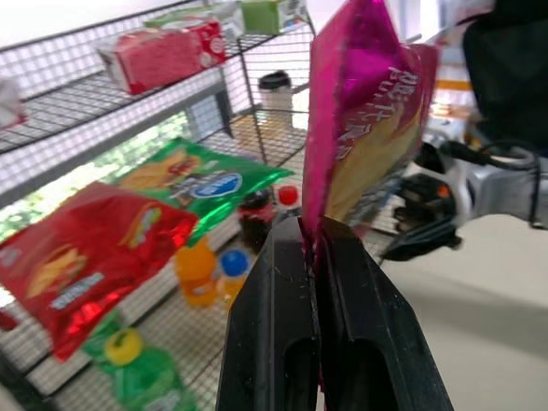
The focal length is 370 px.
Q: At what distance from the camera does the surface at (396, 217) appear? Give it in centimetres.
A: 40.3 cm
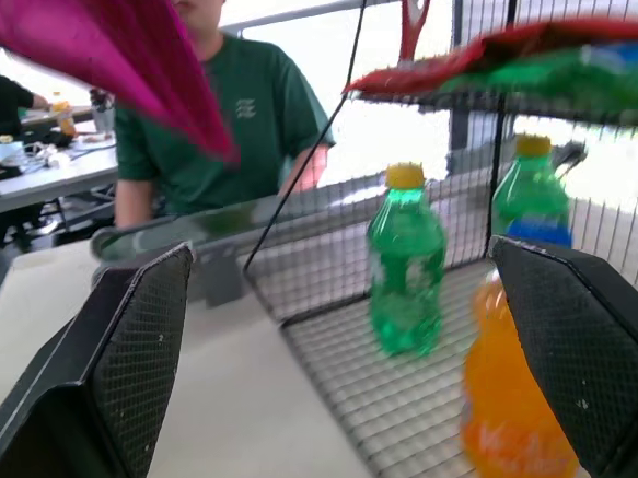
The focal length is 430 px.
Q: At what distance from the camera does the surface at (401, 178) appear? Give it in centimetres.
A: 31.3 cm
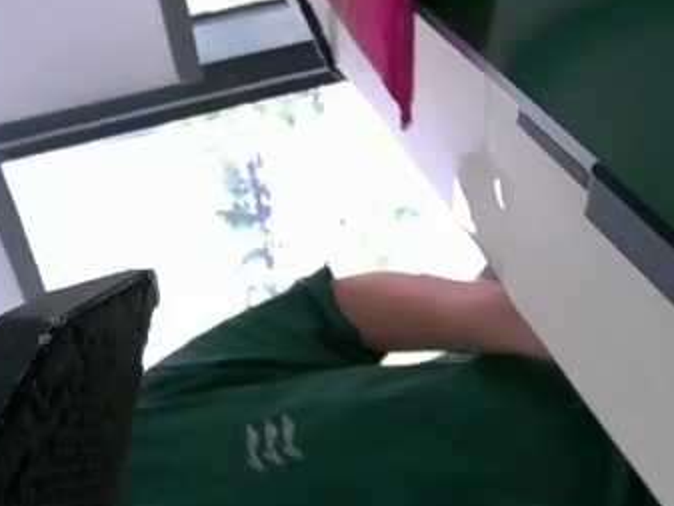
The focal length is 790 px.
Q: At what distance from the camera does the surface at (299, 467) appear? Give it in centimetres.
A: 56.5 cm
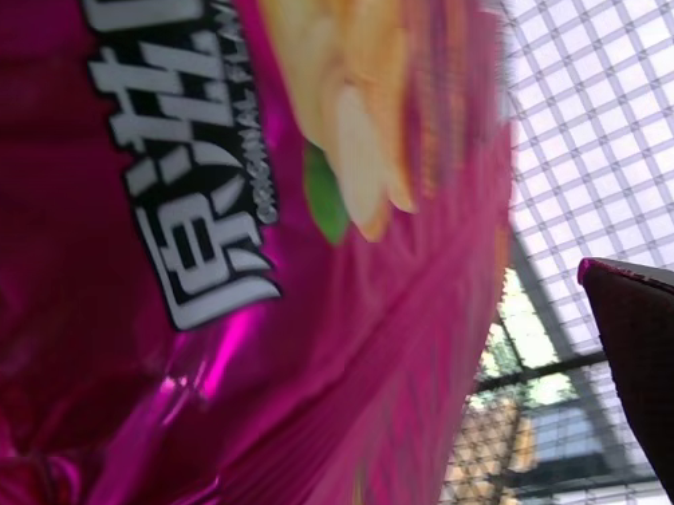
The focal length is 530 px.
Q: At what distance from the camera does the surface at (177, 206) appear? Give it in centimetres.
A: 6.9 cm
